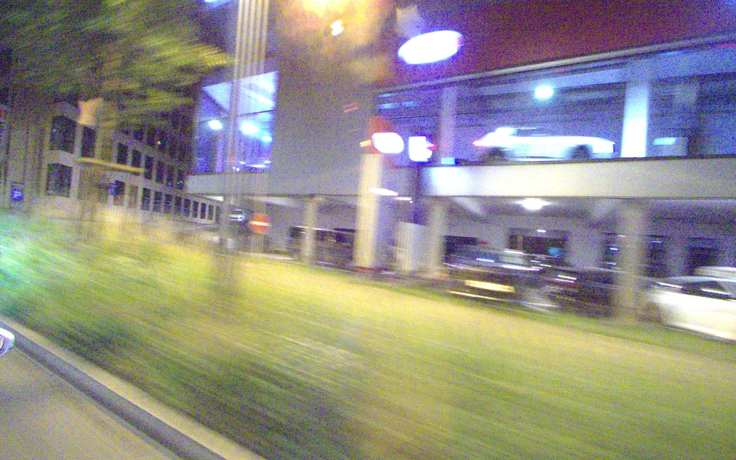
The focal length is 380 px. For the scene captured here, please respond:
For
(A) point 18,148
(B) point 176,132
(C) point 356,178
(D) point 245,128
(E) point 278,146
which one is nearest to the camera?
(D) point 245,128

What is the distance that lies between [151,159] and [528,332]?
4584 cm

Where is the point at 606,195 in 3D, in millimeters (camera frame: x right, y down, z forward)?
(6756, -1227, 10781)

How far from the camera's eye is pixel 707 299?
25.0ft

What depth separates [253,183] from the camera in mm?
18300

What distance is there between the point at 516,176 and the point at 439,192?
8.51ft

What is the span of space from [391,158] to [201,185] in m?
13.7

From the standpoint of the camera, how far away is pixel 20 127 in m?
31.3

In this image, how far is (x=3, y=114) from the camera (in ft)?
89.9

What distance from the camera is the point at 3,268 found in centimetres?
530

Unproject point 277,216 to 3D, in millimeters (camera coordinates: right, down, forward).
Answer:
(-7727, -1904, 31757)

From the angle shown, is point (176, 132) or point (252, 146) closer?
point (252, 146)

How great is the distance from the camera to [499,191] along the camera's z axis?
12321 mm

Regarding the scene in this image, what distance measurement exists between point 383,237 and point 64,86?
286 inches

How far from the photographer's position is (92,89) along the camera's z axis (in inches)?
255

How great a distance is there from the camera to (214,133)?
812 inches

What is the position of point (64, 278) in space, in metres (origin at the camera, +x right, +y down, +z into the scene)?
(-3.90, 0.47, 4.83)

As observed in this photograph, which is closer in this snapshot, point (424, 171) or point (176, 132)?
point (424, 171)

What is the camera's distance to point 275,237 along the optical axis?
31.8m

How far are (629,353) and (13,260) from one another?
9.06 m

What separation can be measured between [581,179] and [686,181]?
2.42 meters

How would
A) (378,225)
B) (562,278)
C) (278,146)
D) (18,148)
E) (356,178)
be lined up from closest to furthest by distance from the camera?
(378,225), (562,278), (356,178), (278,146), (18,148)

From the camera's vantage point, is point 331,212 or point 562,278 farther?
point 331,212
